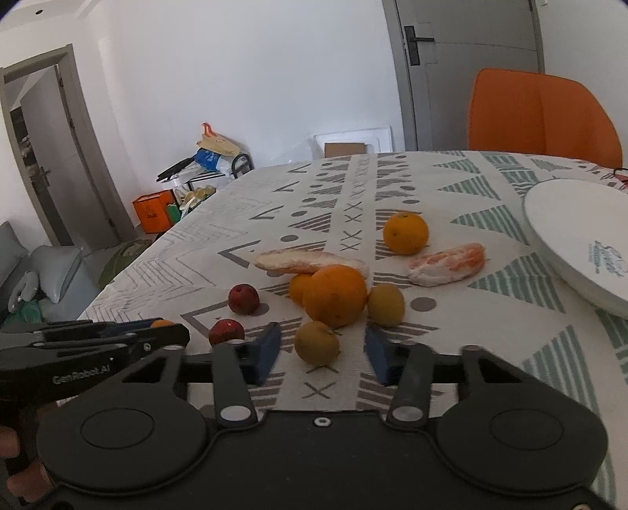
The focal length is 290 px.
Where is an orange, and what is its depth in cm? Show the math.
Pixel: (406, 232)
Opposite edges: (403, 254), (408, 211)
Size in pixels = √((408 − 403)² + (254 − 211)²) = 43 px
Real size ≈ 3.6 cm
Depth = focal length × real size / size in pixels = 290 × 3.6 / 43 = 24.3 cm
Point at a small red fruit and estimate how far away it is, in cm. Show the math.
Pixel: (243, 300)
Opposite edges: (227, 299), (259, 299)
Size in pixels = 259 − 227 = 32 px
Real size ≈ 2.5 cm
Depth = focal length × real size / size in pixels = 290 × 2.5 / 32 = 22.7 cm
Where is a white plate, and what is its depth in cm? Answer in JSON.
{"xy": [570, 225], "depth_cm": 20.7}
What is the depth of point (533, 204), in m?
0.21
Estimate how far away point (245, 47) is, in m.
1.38
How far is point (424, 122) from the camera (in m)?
1.43
